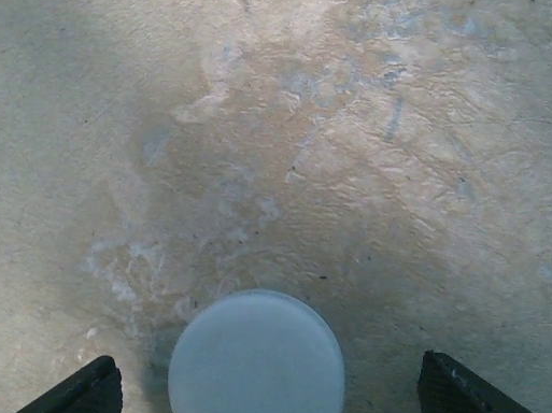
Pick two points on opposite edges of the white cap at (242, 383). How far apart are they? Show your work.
Actual span ≈ 3.9 cm
Opposite edges: (168, 383), (343, 383)
Span in the image = 343 − 168 = 175 px
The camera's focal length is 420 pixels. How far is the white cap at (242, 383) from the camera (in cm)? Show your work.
Distance from the camera = focal length × actual span / span in the image = 420 × 3.9 / 175 = 9.4 cm
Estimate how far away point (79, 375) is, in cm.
8.2
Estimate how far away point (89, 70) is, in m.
0.114
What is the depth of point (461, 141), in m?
0.100
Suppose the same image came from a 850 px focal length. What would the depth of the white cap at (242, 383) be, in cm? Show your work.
Distance from the camera = focal length × actual span / span in the image = 850 × 3.9 / 175 = 18.9 cm
